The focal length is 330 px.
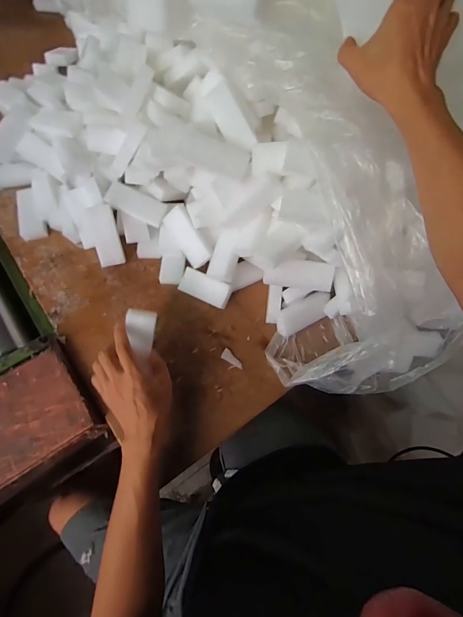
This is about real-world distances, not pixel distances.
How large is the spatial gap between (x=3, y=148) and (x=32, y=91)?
0.134 metres

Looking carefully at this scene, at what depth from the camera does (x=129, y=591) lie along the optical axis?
36.8cm

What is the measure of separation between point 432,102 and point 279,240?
8.72 inches

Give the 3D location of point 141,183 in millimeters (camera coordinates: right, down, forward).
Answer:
(-149, -208, 552)

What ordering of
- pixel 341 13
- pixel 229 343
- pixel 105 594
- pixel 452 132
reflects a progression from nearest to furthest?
pixel 452 132, pixel 105 594, pixel 341 13, pixel 229 343

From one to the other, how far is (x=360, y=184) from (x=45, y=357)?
1.686 ft

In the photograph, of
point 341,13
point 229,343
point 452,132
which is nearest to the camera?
point 452,132

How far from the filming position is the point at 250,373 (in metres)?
0.547

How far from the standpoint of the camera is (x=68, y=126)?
586mm

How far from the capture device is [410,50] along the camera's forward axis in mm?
332

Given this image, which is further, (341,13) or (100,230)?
(100,230)

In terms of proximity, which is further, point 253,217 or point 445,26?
point 253,217

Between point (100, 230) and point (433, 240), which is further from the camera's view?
point (100, 230)

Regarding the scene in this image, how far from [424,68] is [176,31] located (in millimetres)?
345

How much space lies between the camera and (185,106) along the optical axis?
0.521 m

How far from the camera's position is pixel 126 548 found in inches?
15.14

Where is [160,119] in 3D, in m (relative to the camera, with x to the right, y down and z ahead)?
(-0.106, -0.284, 0.499)

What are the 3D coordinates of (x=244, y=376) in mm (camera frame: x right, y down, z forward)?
(22, 112, 544)

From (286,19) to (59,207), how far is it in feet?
1.481

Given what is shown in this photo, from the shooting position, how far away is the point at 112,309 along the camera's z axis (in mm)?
574

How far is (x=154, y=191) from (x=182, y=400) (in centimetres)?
35.5

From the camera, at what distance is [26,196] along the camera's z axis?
23.90 inches

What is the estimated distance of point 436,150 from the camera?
34.4cm
